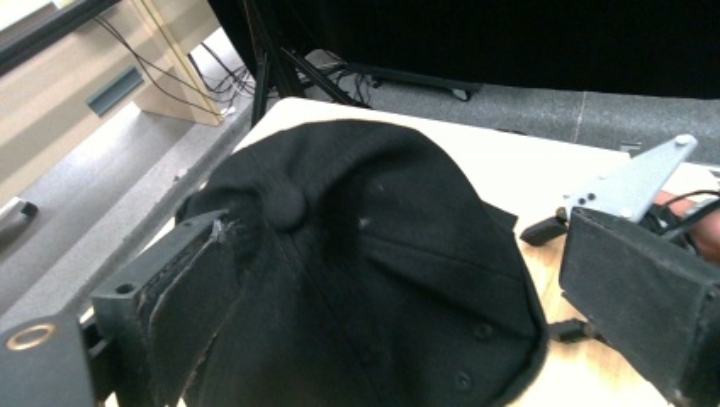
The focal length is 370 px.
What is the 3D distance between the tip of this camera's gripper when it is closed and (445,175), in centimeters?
6.1

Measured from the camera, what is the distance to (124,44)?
124.7 cm

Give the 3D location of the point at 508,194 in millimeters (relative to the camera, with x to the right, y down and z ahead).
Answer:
(170, -11, 421)

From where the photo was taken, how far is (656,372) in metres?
0.071

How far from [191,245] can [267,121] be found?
56.7 centimetres

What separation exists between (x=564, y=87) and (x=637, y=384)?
1208 millimetres

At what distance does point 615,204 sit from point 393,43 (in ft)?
4.305

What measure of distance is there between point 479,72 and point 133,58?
1.236 metres

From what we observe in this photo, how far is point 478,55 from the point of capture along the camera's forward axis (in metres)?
1.284

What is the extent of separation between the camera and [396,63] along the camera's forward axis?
57.95 inches

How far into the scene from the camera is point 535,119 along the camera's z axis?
131.1cm

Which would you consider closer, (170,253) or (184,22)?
(170,253)

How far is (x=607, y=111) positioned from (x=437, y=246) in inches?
56.33

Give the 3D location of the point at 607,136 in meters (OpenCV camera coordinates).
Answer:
(0.815, -0.222, 1.208)

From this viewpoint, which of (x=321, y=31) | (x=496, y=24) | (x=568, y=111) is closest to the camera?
(x=496, y=24)

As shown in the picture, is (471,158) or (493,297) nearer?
(493,297)

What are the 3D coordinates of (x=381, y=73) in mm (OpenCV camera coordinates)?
(87, -542, 1534)

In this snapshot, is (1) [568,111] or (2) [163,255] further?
(1) [568,111]

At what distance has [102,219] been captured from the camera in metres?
1.431

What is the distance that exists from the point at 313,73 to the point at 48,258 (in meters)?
1.217

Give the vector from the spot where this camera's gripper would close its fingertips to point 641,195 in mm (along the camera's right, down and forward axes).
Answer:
(167, -12, 117)

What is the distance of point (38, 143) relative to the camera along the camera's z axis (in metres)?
1.122

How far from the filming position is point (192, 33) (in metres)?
1.474

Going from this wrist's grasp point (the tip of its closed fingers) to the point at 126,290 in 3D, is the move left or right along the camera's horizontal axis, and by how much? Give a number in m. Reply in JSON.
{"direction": "left", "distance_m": 0.049}

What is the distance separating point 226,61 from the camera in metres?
1.802

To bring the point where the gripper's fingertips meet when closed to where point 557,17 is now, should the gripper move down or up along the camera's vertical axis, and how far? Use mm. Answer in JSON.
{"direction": "up", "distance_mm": 557}

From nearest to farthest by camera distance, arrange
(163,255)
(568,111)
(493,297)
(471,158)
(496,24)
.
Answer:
(163,255) → (493,297) → (471,158) → (496,24) → (568,111)
